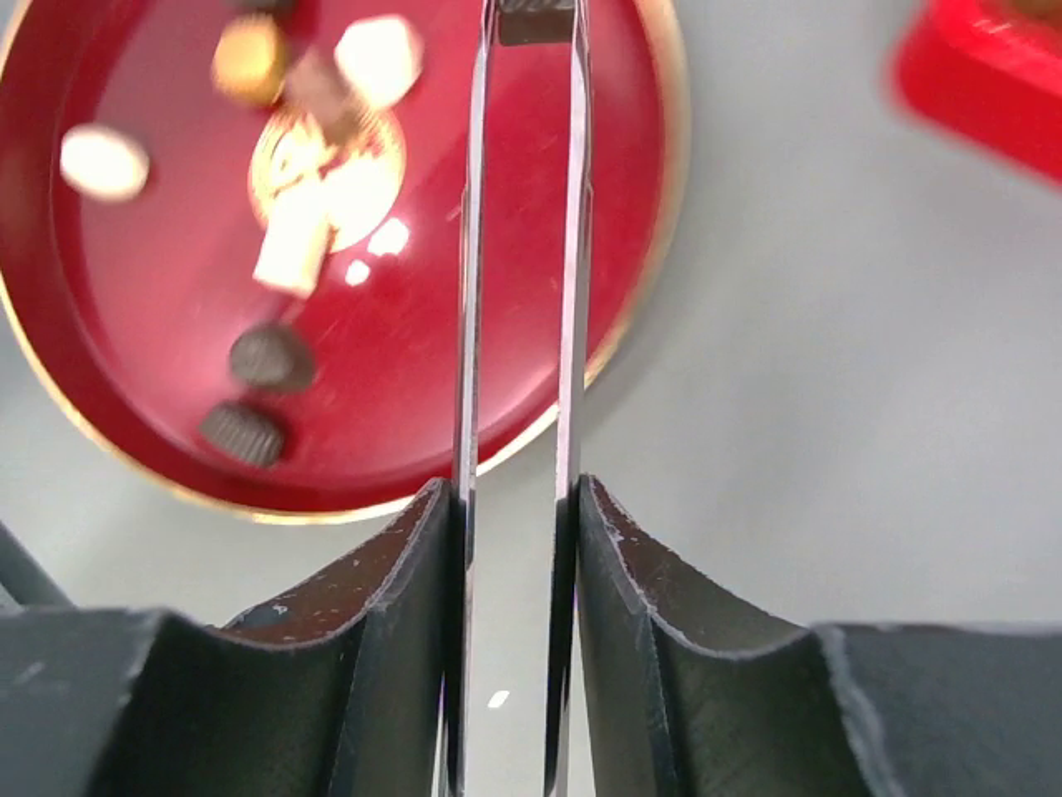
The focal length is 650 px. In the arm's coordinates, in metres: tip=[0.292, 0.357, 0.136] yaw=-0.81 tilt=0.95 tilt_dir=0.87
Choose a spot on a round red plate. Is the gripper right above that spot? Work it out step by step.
Round red plate: pixel (130, 298)
Spot straight below the gripper: (559, 474)
Error right in the picture ≈ -0.199 m
Error up in the picture ≈ 0.079 m
Picture right, in the arm's axes = (cos(yaw), sin(yaw)) = (cos(-0.81), sin(-0.81)) = (0.689, -0.724)
Picture up, in the arm's axes = (-sin(yaw), cos(yaw)) = (0.724, 0.689)
Move = error right · picture right + error up · picture up = -0.199 · (0.689, -0.724) + 0.079 · (0.724, 0.689) = (-0.080, 0.199) m
Goal = tip + move = (0.292, 0.357) + (-0.080, 0.199) = (0.212, 0.556) m
Distance to move = √((-0.080)² + 0.199²) = 0.214 m
Lined up (within 0.02 m)? 0.214 ≥ 0.02, so no
